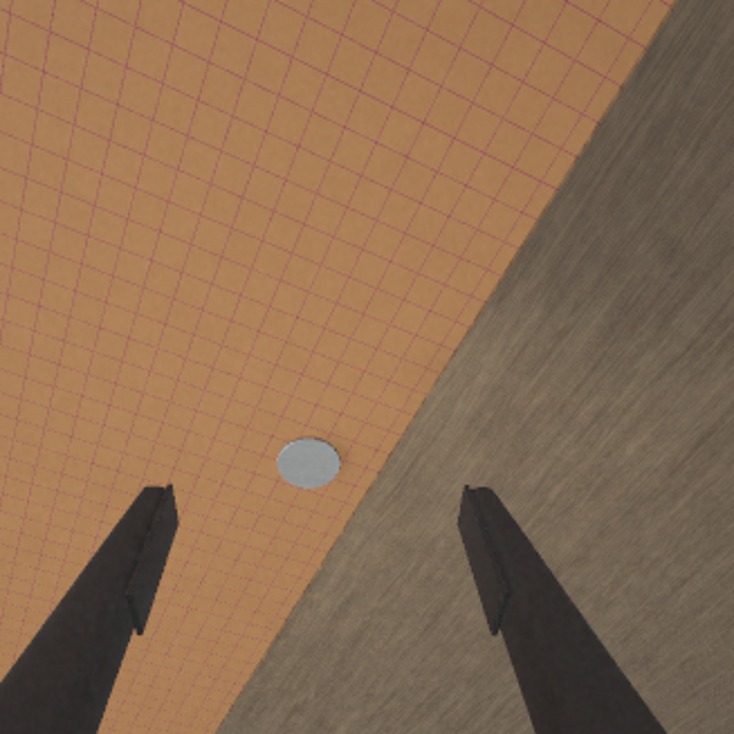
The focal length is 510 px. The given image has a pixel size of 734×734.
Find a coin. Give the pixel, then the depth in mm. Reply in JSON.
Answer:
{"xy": [308, 461], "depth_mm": 195}

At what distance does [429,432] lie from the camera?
1.384 metres

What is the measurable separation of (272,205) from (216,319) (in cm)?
4.2

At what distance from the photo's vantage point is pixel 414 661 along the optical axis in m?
1.894

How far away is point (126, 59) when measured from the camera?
0.413 feet

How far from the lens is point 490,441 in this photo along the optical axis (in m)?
1.416

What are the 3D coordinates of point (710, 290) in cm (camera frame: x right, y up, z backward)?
(78.2, 18.0, -124.6)

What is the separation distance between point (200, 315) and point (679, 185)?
4.051ft

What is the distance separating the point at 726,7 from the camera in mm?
959

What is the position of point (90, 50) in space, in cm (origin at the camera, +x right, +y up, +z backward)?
(-7.2, 8.3, -12.4)

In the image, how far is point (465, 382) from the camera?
1.315 metres

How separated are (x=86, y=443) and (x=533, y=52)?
0.193m

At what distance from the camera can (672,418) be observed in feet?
4.684

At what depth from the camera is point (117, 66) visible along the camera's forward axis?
12.6cm
